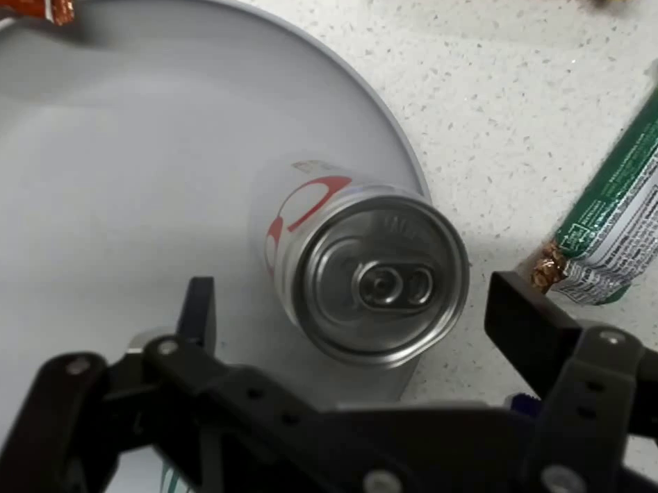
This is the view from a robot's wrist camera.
The side of the image the round grey plate located at 83,141 must move toward to reach the can located at 358,247 is the right.
Pushing the can located at 358,247 to the round grey plate located at 83,141 moves it, in depth from the camera, farther
In image terms, the vertical direction the round grey plate located at 83,141 must move to reach the can located at 358,247 is down.
